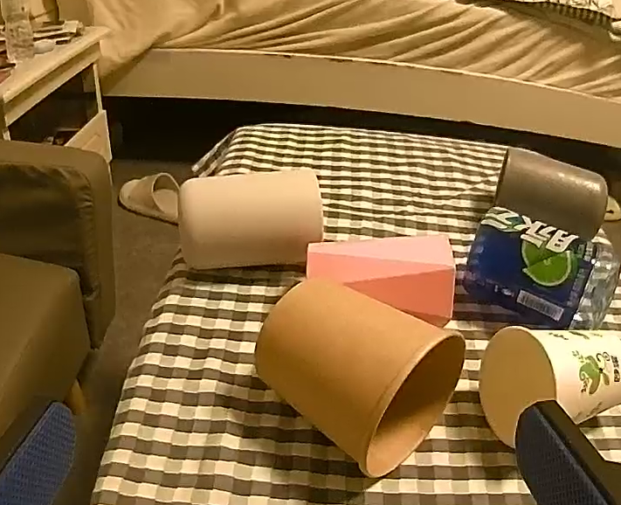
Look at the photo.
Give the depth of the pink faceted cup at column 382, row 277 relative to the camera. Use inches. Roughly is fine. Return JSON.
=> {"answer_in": 13}
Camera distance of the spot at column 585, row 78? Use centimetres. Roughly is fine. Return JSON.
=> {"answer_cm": 125}
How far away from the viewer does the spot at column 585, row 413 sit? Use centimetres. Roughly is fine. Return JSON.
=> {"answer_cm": 27}
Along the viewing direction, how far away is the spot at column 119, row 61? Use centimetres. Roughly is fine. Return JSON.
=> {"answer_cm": 129}
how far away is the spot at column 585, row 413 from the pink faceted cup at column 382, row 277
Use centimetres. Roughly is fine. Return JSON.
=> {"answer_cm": 15}
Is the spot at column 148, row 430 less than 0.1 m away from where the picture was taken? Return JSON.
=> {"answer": false}
